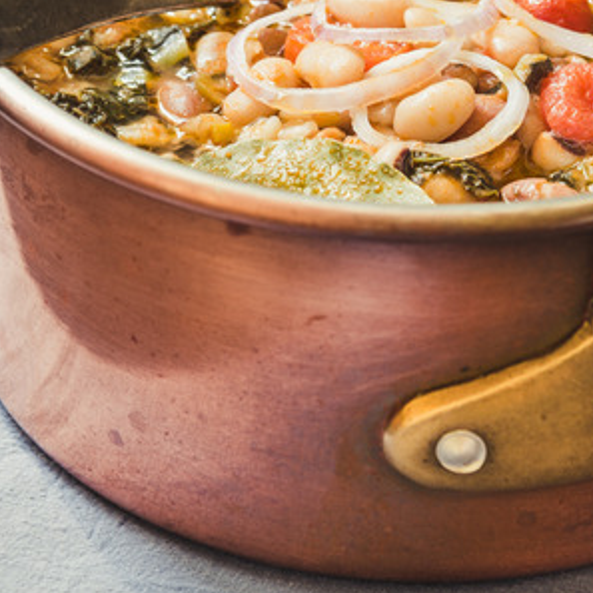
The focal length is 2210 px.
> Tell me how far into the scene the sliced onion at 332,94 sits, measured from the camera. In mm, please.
556
